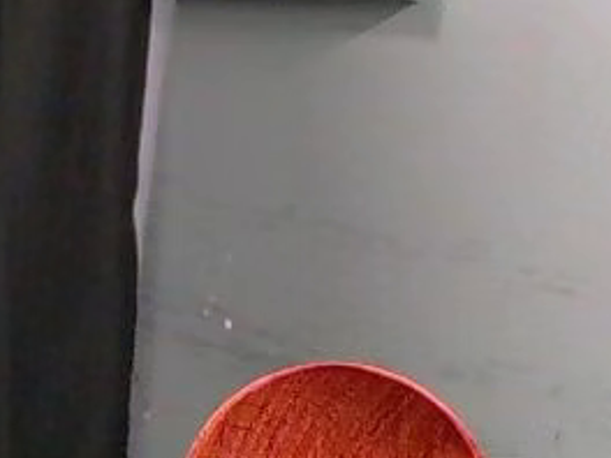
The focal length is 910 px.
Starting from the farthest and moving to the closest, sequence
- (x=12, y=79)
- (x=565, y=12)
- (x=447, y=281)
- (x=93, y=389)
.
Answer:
(x=93, y=389), (x=12, y=79), (x=447, y=281), (x=565, y=12)

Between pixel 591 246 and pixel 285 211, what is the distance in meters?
0.261

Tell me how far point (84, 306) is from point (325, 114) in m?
0.294

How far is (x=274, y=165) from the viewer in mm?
793

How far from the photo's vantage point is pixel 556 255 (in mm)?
658

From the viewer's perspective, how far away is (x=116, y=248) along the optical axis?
85.5cm

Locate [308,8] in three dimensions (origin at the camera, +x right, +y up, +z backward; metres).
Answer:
(0.003, 0.187, -0.760)

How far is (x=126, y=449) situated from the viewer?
89.5 centimetres

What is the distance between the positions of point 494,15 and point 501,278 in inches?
7.68

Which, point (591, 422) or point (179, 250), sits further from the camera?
point (179, 250)

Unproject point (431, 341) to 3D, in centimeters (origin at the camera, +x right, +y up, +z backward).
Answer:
(9.7, -8.6, -71.6)

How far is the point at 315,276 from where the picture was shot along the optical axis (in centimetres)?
77.3

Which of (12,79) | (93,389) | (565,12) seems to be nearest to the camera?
(565,12)

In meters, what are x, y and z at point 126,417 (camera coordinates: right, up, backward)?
(-0.173, -0.181, -0.885)

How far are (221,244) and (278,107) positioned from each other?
0.455 feet

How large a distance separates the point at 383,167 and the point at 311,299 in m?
0.131

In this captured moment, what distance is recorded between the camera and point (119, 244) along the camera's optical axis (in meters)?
0.854

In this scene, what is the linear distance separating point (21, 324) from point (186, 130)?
0.776ft

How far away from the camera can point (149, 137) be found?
86.8cm

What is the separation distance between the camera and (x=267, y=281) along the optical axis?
803 mm

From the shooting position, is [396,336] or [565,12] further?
[396,336]

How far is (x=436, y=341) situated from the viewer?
715mm

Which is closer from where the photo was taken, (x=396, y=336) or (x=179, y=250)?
(x=396, y=336)
